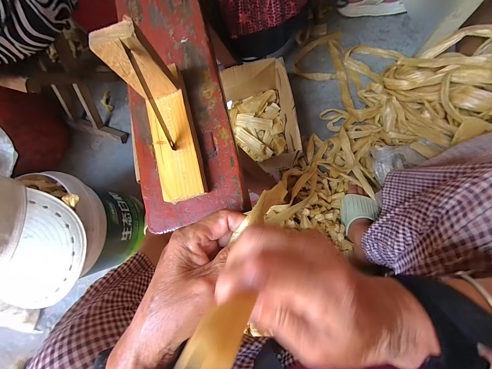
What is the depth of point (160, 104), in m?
0.18
